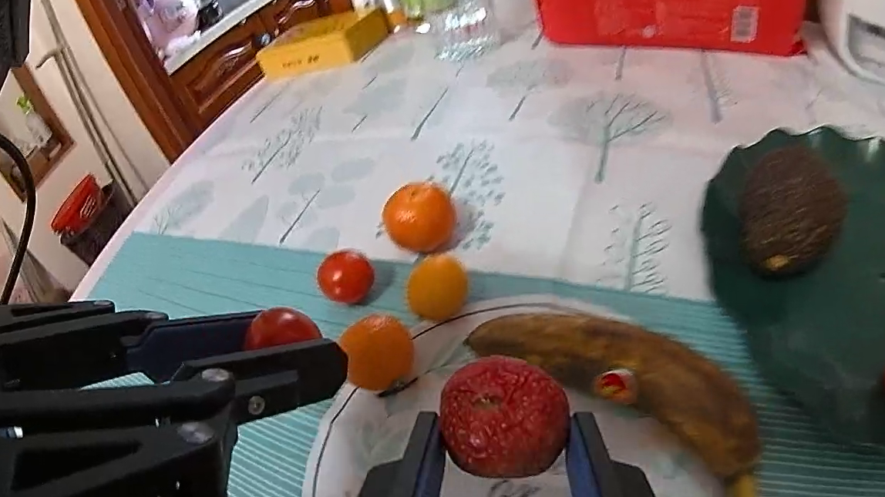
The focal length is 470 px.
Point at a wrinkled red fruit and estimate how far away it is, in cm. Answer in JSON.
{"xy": [504, 417], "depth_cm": 10.7}
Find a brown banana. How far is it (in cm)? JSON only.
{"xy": [684, 389], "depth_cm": 17.7}
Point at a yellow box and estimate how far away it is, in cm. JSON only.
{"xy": [333, 41], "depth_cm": 52.1}
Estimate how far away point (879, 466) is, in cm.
16.0
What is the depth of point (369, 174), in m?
0.363
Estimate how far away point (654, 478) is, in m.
0.187
